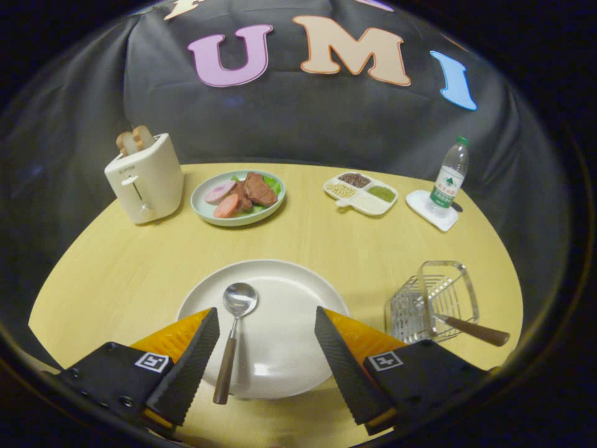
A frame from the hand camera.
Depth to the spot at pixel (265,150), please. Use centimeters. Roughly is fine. Its depth is about 68 centimeters.
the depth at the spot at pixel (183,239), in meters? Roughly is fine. The depth is 0.35 meters.
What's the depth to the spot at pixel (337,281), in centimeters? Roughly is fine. The spot at pixel (337,281) sits about 29 centimeters away.
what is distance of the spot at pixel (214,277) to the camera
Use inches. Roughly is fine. Somewhere near 10 inches.
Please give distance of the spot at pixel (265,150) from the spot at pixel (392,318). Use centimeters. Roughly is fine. approx 68 centimeters
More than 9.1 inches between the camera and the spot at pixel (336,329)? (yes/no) no
